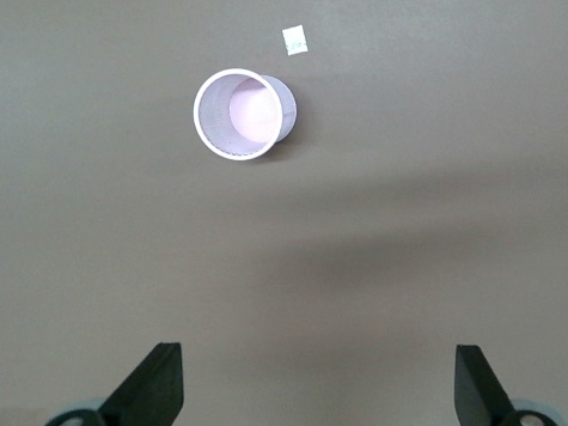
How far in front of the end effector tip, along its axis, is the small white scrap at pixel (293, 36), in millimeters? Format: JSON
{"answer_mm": 392}
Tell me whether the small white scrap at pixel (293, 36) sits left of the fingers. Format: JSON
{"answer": true}
